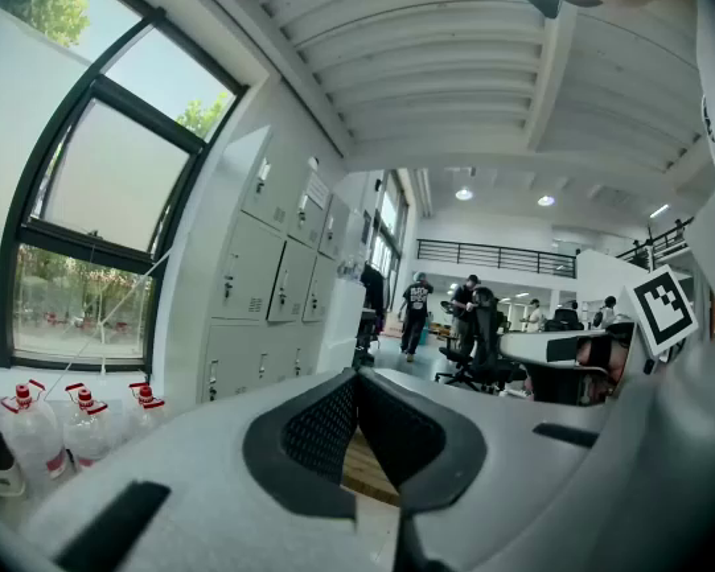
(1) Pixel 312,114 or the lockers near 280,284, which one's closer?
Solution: The lockers near 280,284.
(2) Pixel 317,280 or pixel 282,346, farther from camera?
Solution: Pixel 317,280.
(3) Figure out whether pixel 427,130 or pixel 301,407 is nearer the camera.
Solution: Pixel 301,407.
